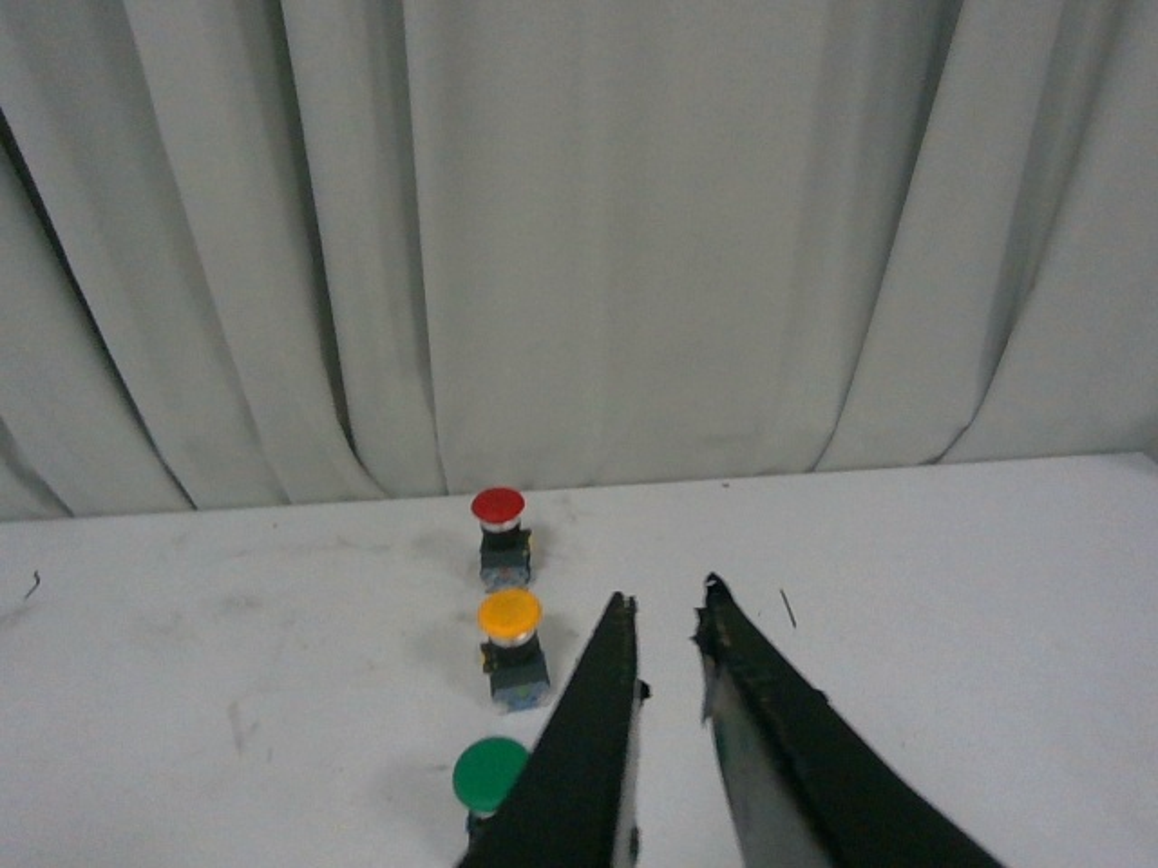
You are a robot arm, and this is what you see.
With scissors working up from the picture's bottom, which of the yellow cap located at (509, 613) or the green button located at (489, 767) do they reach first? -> the green button
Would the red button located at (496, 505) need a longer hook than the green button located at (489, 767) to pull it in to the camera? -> yes
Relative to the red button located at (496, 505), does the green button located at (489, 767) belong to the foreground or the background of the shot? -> the foreground
